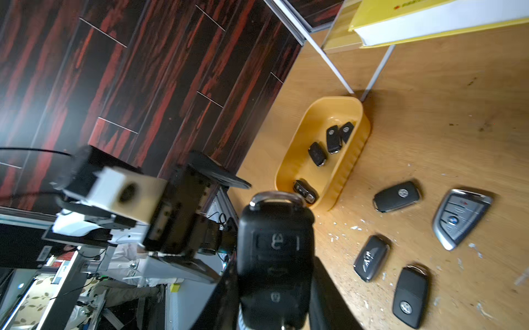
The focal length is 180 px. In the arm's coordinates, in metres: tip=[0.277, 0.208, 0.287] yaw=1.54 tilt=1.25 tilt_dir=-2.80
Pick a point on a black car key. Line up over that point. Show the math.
Black car key: pixel (410, 298)
Spot straight below the gripper: (418, 291)
Gap right in the picture ≈ -0.013 m
Gap up in the picture ≈ -0.007 m
Picture right, in the arm's axes = (cos(yaw), sin(yaw)) = (cos(1.54), sin(1.54)) = (0.031, 1.000)
Picture up, in the arm's axes = (-sin(yaw), cos(yaw)) = (-1.000, 0.031)
Move = gap right · picture right + gap up · picture up = -0.013 · (0.031, 1.000) + (-0.007) · (-1.000, 0.031) = (0.007, -0.013) m
New position = tip + move = (0.277, 0.208) + (0.007, -0.013) = (0.284, 0.195) m
Length of the move = √(0.007² + (-0.013)²) = 0.015 m
Lined up to begin with (within 0.02 m)? 0.015 < 0.02, so yes
